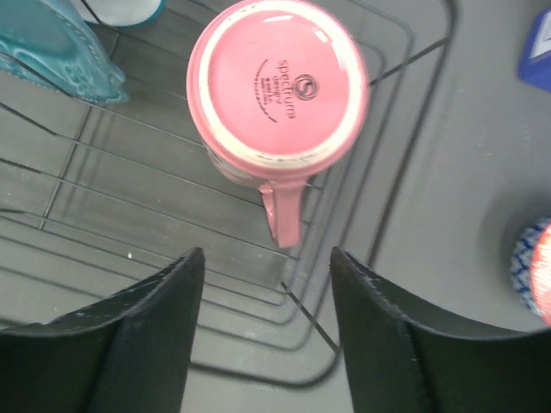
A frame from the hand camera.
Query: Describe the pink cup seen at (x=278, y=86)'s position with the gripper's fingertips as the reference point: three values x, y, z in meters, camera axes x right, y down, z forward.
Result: (0.005, -0.077, 0.006)
